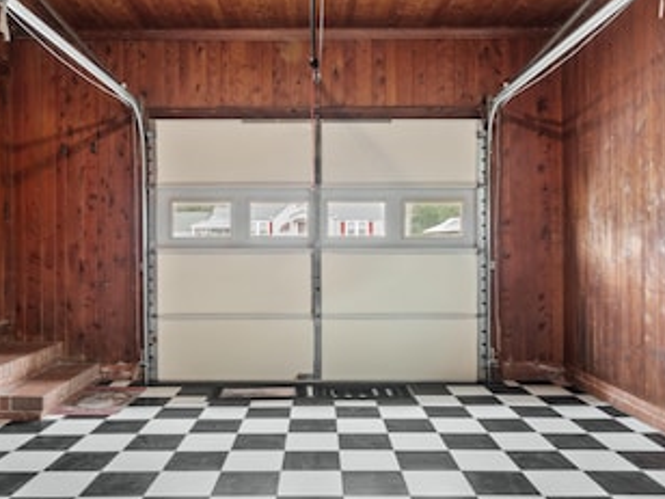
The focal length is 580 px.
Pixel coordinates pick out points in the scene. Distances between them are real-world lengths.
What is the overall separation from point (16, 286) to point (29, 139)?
132cm

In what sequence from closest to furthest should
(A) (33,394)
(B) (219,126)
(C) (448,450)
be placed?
(C) (448,450) < (A) (33,394) < (B) (219,126)

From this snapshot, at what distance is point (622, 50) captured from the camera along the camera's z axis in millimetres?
4188

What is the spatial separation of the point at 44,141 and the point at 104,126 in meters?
0.56

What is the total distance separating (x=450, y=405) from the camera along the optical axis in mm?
4396

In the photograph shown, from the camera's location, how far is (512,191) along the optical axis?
5.22 metres

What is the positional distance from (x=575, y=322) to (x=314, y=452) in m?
2.79

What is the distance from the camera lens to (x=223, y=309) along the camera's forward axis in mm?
5081

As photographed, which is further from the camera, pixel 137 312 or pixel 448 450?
pixel 137 312

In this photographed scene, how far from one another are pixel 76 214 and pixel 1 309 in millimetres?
1033

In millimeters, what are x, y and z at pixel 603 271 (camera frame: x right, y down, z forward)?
(2092, 160, 4522)

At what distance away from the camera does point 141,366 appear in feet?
16.6

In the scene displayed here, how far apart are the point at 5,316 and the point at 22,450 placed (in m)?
2.05

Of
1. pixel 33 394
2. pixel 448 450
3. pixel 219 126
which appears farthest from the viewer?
pixel 219 126

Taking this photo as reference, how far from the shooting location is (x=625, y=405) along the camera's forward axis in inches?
166

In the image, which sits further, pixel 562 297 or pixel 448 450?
pixel 562 297

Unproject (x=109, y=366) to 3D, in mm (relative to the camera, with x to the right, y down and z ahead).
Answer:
(-1989, 1027, 5098)

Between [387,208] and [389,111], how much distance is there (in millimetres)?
867

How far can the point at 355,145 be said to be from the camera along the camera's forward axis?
5064 mm

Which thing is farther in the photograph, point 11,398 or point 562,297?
point 562,297

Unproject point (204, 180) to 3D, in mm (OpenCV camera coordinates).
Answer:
(-1140, -617, 5045)

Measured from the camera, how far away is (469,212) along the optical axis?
5.13 meters

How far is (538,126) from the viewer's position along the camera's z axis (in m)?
5.21
